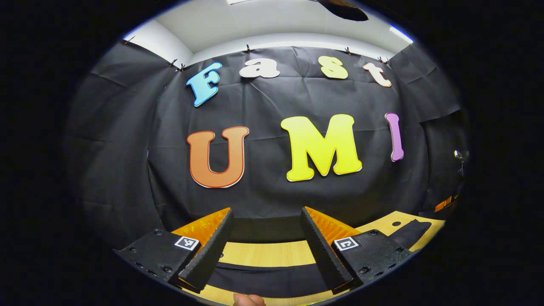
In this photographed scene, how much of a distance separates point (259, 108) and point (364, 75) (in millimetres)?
686

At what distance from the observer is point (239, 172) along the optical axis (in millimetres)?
506

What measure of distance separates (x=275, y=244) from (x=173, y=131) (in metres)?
0.753

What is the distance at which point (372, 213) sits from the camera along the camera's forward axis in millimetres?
489

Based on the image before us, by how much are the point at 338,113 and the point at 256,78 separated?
41.3 cm

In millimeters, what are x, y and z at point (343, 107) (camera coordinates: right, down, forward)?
(332, -244, 521)

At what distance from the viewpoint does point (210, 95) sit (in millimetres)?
524

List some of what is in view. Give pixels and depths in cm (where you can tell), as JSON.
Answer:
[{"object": "table", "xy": [263, 253], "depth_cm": 43.3}, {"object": "jeans", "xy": [263, 280]}]

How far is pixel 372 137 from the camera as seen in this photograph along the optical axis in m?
0.503

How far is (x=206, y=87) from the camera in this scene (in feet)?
1.732

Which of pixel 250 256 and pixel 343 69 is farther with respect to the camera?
pixel 343 69

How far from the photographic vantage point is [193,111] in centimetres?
52.5

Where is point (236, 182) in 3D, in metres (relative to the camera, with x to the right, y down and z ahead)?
(-0.130, 0.124, 0.504)

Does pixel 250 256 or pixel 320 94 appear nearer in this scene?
pixel 250 256

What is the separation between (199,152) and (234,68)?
19.60 inches

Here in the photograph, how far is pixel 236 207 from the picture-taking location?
1.635 ft

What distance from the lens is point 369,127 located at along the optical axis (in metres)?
0.512
